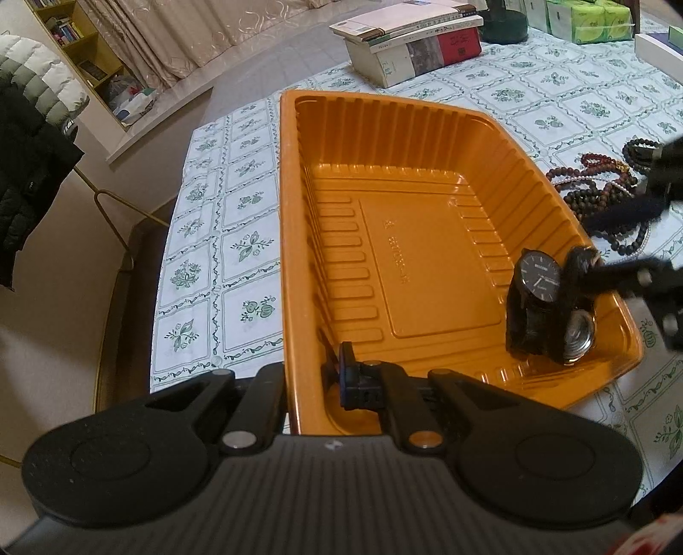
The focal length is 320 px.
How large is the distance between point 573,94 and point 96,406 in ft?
5.33

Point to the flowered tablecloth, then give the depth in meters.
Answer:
(239, 222), 0.389 meters

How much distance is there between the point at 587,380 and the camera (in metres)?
0.12

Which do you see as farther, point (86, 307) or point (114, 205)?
point (114, 205)

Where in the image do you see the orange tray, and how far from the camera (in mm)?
[384,265], 222 mm

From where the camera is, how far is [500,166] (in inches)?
9.65

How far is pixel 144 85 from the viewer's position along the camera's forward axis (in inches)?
60.34

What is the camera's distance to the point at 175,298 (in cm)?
35.4

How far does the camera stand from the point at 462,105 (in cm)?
37.2

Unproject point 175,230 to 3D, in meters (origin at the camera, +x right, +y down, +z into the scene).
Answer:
(-0.238, -0.060, 0.435)

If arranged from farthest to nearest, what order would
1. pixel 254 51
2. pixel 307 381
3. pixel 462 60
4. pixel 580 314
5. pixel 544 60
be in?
pixel 254 51
pixel 462 60
pixel 544 60
pixel 580 314
pixel 307 381

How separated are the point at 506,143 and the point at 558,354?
0.19 meters

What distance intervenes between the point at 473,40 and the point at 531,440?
24.78 inches

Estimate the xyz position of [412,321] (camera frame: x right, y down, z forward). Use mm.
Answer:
(50, 33, 199)

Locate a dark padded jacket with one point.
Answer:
(26, 141)

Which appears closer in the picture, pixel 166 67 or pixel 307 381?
pixel 307 381

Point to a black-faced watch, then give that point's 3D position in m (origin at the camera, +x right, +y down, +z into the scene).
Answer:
(534,299), at (0.128, 0.019, 0.175)

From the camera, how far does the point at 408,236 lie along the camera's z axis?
0.24 m

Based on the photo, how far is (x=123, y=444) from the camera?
4.7 cm

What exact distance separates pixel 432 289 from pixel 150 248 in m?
1.61

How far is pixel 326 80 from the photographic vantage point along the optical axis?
575mm
